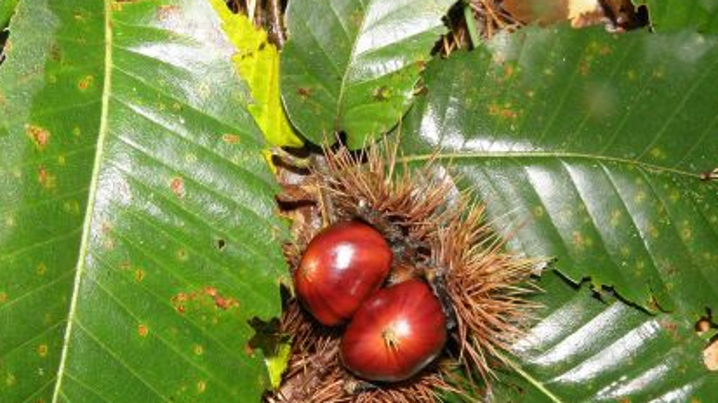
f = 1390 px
The glossy chestnut shell at (341, 270) — how wide is it in reality? Answer: I'd put it at 0.023 metres.
Can you tell how far the dry brown husk fragment is from the camera? Answer: The camera is 0.317 metres from the dry brown husk fragment.
Let me check the distance from the dry brown husk fragment at (421, 252) to the glossy chestnut shell at (341, 270). Answer: Approximately 0.026 metres.
